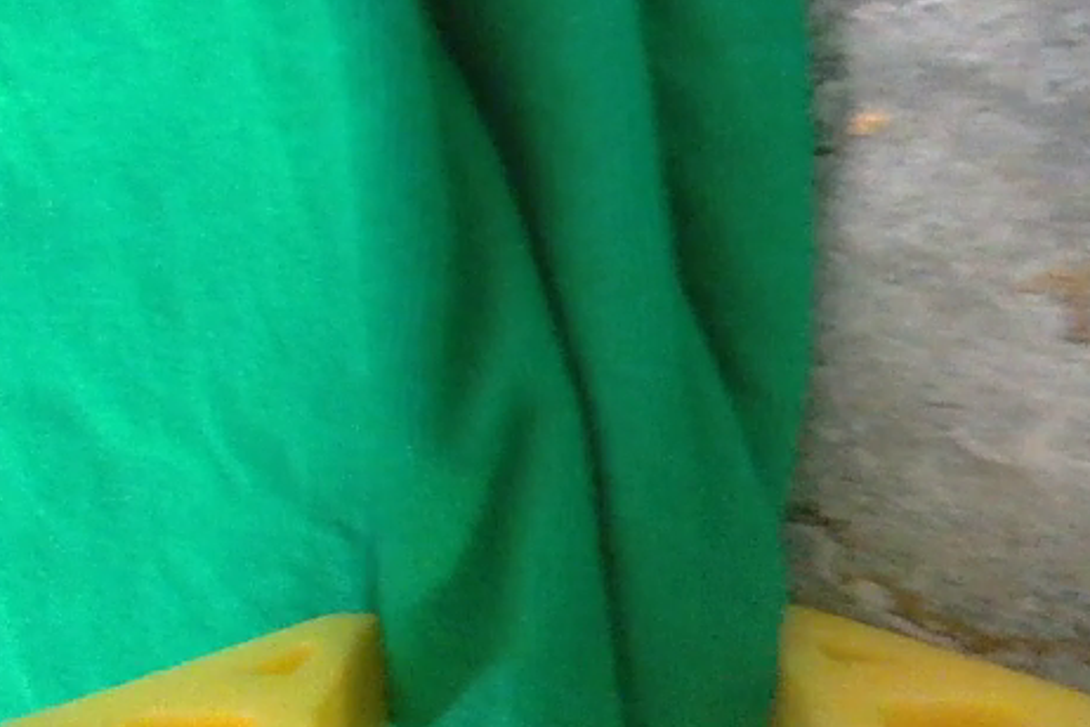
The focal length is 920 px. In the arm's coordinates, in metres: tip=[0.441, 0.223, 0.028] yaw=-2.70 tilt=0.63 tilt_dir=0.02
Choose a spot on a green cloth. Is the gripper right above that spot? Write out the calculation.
Green cloth: at (621, 329)
Where the gripper would land: (563, 652)
Gap right in the image ≈ 0.010 m
Gap up in the image ≈ 0.036 m
Image right, in the arm's axes = (cos(yaw), sin(yaw)) = (cos(-2.70), sin(-2.70)) = (-0.904, -0.427)
Image up, in the arm's axes = (-sin(yaw), cos(yaw)) = (0.427, -0.904)
Move = gap right × image right + gap up × image up = 0.010 × (-0.904, -0.427) + 0.036 × (0.427, -0.904) = (0.006, -0.037) m
Goal = tip + move = (0.441, 0.223) + (0.006, -0.037) = (0.447, 0.186) m
Distance to move = √(0.006² + (-0.037)²) = 0.037 m
Lined up (within 0.02 m)? 0.037 ≥ 0.02, so no
